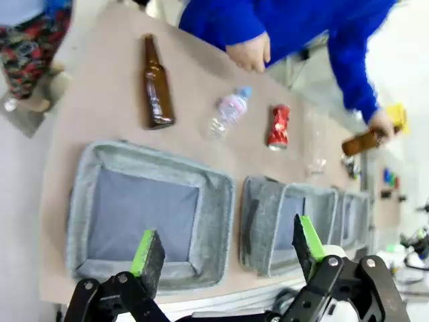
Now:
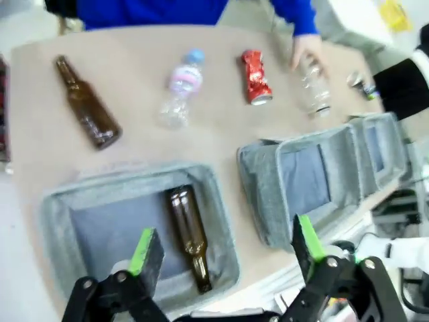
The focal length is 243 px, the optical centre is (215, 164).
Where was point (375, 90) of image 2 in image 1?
[360, 173]
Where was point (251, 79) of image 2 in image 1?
[276, 127]
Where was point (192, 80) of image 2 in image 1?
[240, 108]
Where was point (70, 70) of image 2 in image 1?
[155, 52]
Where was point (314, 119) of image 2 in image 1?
[308, 177]
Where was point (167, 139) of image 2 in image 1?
[201, 146]
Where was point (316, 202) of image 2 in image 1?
[287, 244]
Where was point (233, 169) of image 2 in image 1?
[239, 191]
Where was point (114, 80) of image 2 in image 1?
[178, 78]
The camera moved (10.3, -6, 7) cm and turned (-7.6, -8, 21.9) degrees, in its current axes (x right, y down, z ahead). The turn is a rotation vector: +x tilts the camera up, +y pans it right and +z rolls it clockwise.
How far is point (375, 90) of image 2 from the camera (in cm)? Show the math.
Same point in image 1: (360, 173)
Lens distortion: too large to triangulate
Depth by eye ≈ 75.1 cm
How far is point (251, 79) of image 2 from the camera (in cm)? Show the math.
Same point in image 1: (276, 127)
Lens distortion: small
Corrected for the turn = (276, 127) rotated by (7.6, 8, -21.9) degrees = (289, 63)
Parallax in x = 289 − 251 = 38 px
Pixels from centre = 289 − 215 = 74 px
Depth = (focal length × move right − pixels from centre × move ahead) / parallax = (243 × 10.3 − 74 × 7) / 38 = (2502.9 − 518) / 38 = 1984.9 / 38 = 52.2 cm
